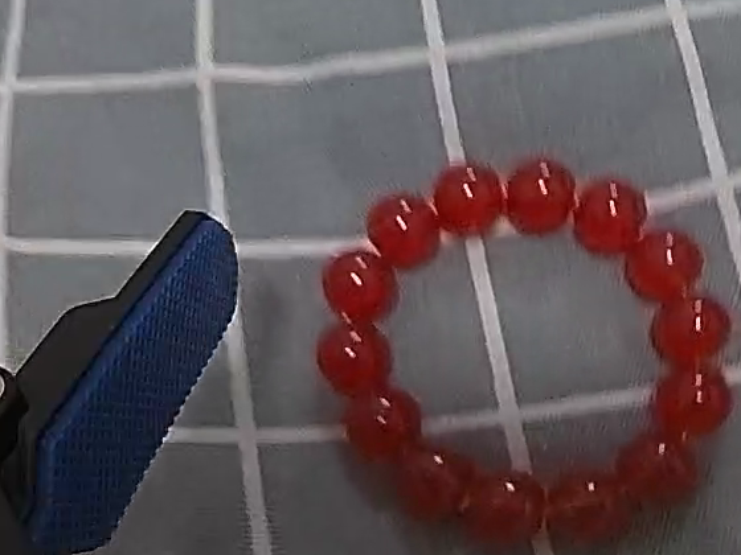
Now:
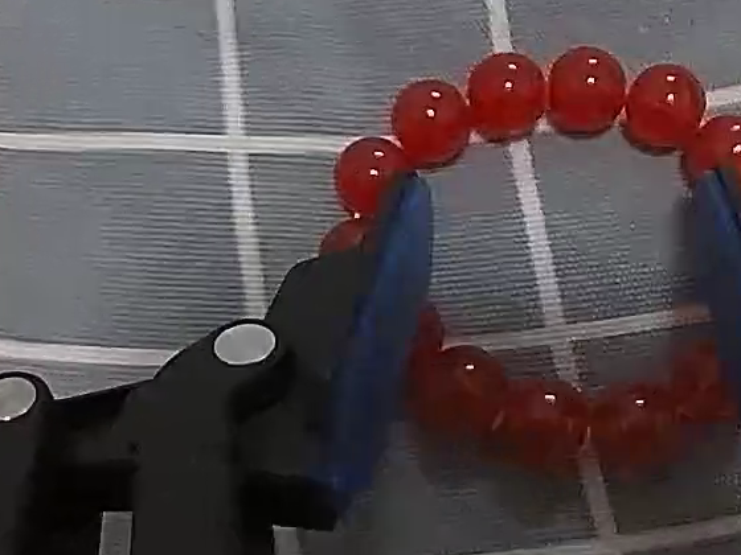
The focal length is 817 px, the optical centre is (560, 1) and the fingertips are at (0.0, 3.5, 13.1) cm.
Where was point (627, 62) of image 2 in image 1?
[576, 169]
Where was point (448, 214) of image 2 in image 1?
[417, 309]
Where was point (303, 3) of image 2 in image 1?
[280, 124]
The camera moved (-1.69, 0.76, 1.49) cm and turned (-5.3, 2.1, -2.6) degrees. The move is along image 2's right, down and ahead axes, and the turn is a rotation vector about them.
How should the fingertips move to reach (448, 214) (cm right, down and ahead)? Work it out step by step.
Same point in image 1: (417, 309)
Lens distortion: too large to triangulate
Depth ≈ 12.8 cm
Right of the camera = (x - centre x) · depth / focal length = (448 - 560) · 12.8 / 817 = -1.8 cm
Down from the camera = (y - centre y) · depth / focal length = (214 - 1) · 12.8 / 817 = 3.3 cm
From the fingertips = (right, down, depth) - fingertips = (-1.8, 3.3, 12.8) - (0.0, 3.5, 13.1) = (-1.8, -0.2, -0.3) cm
Between the fingers? yes
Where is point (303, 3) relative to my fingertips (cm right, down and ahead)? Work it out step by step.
Same point in image 1: (280, 124)
Lens distortion: too large to triangulate
Depth ≈ 14.0 cm
Right of the camera ≈ -4.6 cm
Down from the camera ≈ 0.0 cm
From the fingertips = (right, down, depth) - fingertips = (-4.6, 0.0, 14.0) - (0.0, 3.5, 13.1) = (-4.6, -3.5, 0.9) cm
Between the fingers? no
